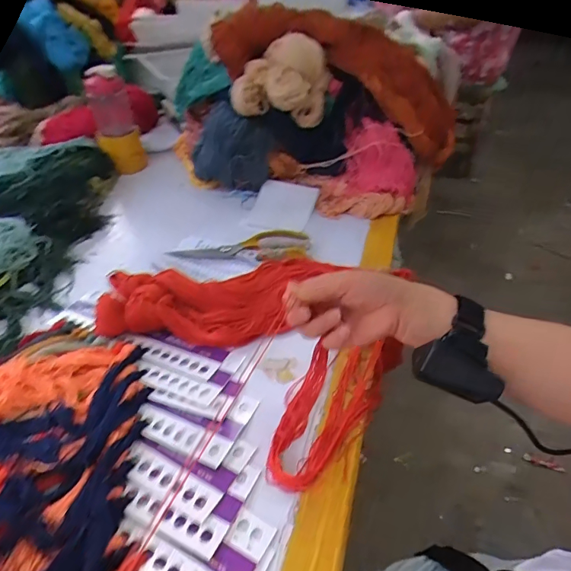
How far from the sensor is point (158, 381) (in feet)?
1.577

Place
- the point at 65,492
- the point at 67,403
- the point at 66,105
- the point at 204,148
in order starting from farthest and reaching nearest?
the point at 66,105, the point at 204,148, the point at 67,403, the point at 65,492

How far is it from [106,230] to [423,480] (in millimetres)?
969

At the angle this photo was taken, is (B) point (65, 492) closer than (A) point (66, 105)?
Yes

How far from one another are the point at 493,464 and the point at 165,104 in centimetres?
128.3

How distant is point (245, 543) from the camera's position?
1.166 ft

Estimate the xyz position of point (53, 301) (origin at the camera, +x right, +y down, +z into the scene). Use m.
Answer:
(-0.322, 0.023, 0.598)

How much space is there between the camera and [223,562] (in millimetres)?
344

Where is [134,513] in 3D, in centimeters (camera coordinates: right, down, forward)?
(-13.0, 19.7, 37.1)

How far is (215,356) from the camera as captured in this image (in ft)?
1.715

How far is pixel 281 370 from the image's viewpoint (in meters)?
0.490

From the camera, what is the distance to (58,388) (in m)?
0.446

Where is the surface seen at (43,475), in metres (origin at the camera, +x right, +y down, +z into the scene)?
(-0.211, 0.166, 0.375)

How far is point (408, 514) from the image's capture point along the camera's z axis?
108.3cm

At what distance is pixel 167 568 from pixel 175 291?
302mm

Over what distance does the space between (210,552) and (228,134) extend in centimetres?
63.3

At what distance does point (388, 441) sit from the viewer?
114.6 centimetres

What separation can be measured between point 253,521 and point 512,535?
97.0 cm

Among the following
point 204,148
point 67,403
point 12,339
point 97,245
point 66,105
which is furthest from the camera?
point 66,105

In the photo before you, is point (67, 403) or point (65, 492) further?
point (67, 403)

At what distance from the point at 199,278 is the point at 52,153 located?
447mm

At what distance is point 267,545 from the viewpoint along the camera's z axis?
35.6 cm

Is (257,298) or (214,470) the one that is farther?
(257,298)
